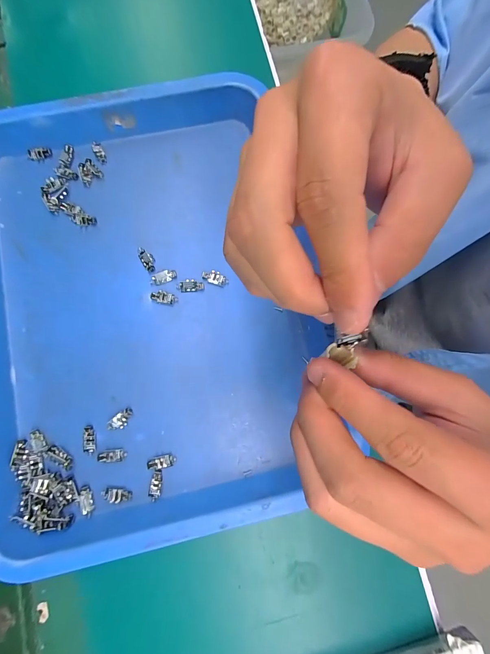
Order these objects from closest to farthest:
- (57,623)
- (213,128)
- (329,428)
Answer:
(329,428)
(57,623)
(213,128)

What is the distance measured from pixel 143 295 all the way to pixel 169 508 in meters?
0.200

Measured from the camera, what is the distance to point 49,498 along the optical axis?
0.284 meters

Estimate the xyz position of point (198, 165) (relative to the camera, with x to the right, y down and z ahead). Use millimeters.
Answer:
(-52, -183, 357)

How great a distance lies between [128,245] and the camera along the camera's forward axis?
0.329m

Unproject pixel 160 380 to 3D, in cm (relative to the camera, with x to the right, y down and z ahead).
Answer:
(-8.2, 5.2, 30.8)

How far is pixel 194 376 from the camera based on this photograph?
31.0 centimetres

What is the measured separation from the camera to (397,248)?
4.46 inches

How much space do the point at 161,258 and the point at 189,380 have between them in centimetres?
12.7

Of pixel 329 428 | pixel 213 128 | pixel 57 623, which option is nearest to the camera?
pixel 329 428

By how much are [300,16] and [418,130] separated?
3.836 ft

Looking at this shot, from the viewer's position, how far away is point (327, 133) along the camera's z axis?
0.094 meters

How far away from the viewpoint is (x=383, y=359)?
0.487ft

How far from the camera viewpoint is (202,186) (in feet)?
1.158

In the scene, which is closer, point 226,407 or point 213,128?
point 226,407

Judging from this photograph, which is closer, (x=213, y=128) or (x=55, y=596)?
(x=55, y=596)

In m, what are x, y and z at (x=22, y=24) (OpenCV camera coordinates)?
(-0.278, -0.379, 0.395)

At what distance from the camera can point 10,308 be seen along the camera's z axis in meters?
0.319

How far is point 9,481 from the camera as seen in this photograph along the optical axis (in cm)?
28.4

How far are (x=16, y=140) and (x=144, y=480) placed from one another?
375 millimetres

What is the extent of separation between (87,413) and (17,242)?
0.648ft

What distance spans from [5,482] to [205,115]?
0.420m
